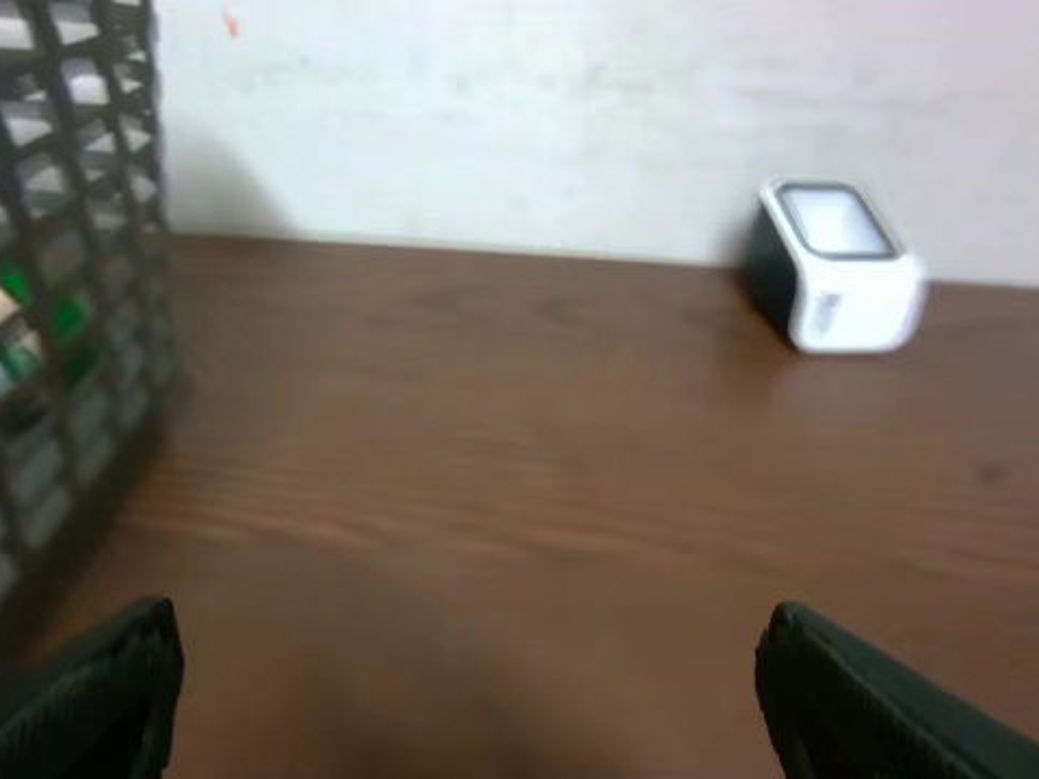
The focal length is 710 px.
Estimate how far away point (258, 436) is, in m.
0.39
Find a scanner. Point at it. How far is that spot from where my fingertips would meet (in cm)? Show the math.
Where the fingertips would meet: pixel (452, 639), depth ≈ 9.5 cm
Scanner: pixel (832, 265), depth ≈ 46.5 cm
Ahead = object depth − fingertip depth = 46.5 − 9.5 = 37.0 cm
Right of the fingertips ≈ 24.9 cm
Down from the fingertips ≈ -11.8 cm
Straight-line distance = √(ahead² + right² + down²) = √(37.0² + 24.9² + (-11.8)²) = 46.1 cm
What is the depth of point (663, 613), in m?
0.31
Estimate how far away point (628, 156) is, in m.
0.56
